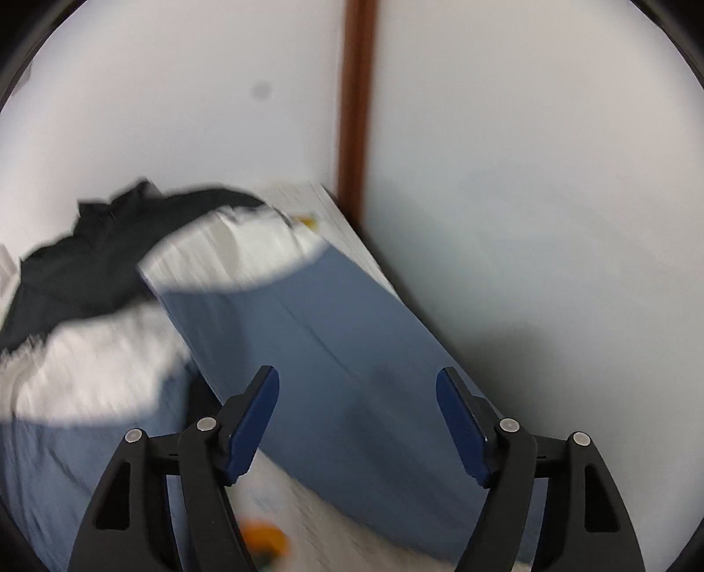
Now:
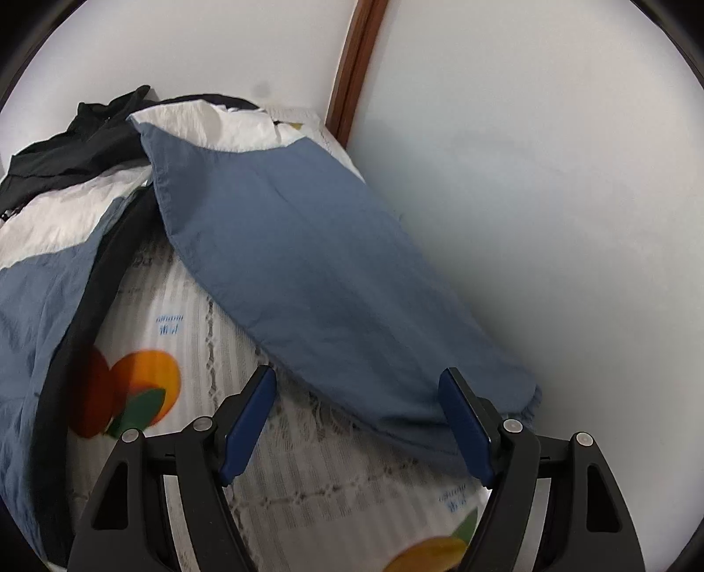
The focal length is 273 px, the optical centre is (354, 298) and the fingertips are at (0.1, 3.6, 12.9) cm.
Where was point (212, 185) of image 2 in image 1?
[250, 338]
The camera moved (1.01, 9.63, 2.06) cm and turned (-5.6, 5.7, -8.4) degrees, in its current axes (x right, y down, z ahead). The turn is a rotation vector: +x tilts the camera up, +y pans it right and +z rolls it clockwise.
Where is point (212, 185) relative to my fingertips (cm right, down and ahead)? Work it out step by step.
In image 1: (250, 338)
Lens distortion: too large to triangulate
Estimated depth: about 17.5 cm
Right of the camera: about -10.9 cm
Down from the camera: about -8.7 cm
From the fingertips = (right, down, depth) - fingertips = (-10.9, -8.7, 17.5) - (0.1, 3.6, 12.9) = (-11.0, -12.3, 4.6) cm
Between the fingers? no
